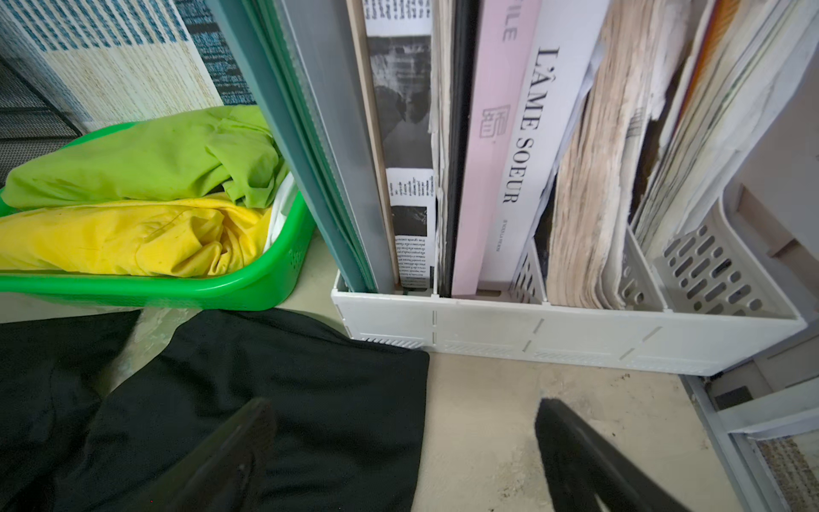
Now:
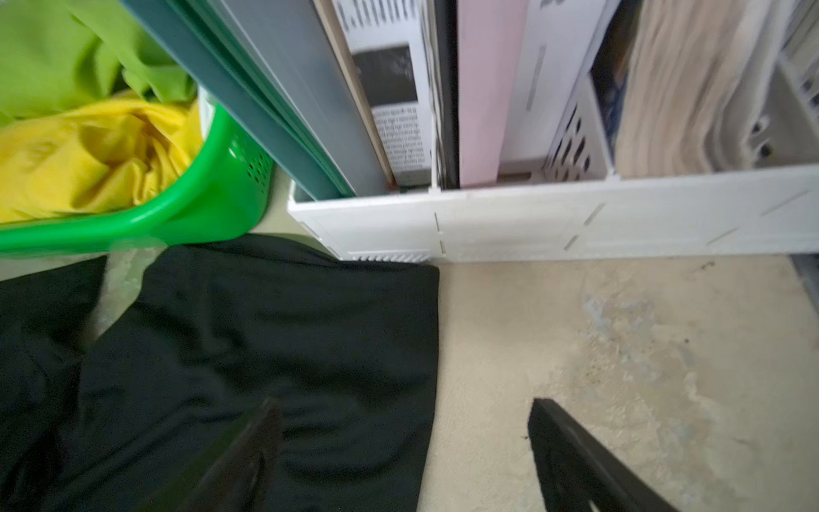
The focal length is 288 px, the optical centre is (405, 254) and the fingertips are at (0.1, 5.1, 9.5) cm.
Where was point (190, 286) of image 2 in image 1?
[215, 347]
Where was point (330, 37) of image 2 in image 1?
[381, 195]
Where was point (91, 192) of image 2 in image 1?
[185, 261]
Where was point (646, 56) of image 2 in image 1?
[558, 240]
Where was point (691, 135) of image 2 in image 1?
[587, 285]
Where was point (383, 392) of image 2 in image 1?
[373, 458]
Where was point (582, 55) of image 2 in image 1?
[528, 228]
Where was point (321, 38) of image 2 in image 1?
[376, 195]
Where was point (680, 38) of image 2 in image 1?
[573, 234]
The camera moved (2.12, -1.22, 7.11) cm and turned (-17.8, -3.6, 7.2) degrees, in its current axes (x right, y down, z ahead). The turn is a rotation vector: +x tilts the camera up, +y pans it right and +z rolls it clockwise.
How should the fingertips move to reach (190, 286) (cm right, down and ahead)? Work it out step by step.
Match in image 1: (215, 347)
Lens distortion: small
With the camera's turn undone = (215, 347) rotated by (17.8, 3.6, -7.2) degrees = (256, 273)
Shift in x = 256 - 190 = 66 px
Pixels from centre = 256 - 405 = -149 px
Depth = (focal length · move right - pixels from centre · move ahead) / shift = (288 · 2.12 - (-149) · 7.11) / 66 = (610.56 - (-1059.39)) / 66 = 1669.95 / 66 = 25.3 cm
Right of the camera = (x - centre x) · depth / focal length = (190 - 405) · 25.3 / 288 = -18.9 cm
Down from the camera = (y - centre y) · depth / focal length = (286 - 254) · 25.3 / 288 = 2.8 cm
From the fingertips = (right, down, depth) - fingertips = (-18.9, 2.8, 25.3) - (0.1, 5.1, 9.5) = (-19.0, -2.3, 15.8) cm
Is that point where the fingertips would close? no
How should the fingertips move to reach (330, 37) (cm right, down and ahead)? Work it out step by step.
Match in image 1: (381, 195)
Lens distortion: small, but non-square pixels can throw off triangulation
Depth by eye ≈ 13.8 cm
Right of the camera ≈ -3.6 cm
Down from the camera ≈ -9.7 cm
From the fingertips = (right, down, depth) - fingertips = (-3.6, -9.7, 13.8) - (0.1, 5.1, 9.5) = (-3.7, -14.8, 4.3) cm
Is that point where the fingertips would close? no
